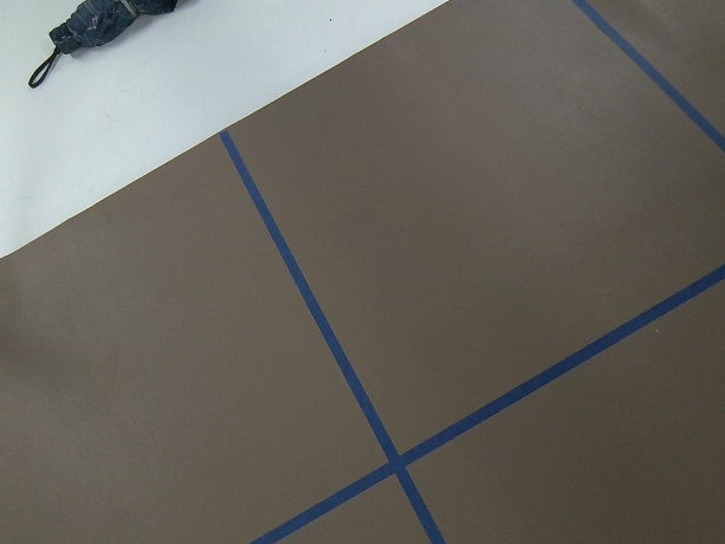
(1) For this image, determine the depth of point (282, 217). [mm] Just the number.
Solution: 564
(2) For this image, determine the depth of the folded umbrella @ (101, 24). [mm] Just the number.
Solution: 816
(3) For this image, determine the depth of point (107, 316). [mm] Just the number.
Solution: 563
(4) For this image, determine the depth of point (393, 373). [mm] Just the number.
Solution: 487
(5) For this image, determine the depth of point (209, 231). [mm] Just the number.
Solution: 574
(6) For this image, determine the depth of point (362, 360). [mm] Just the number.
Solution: 496
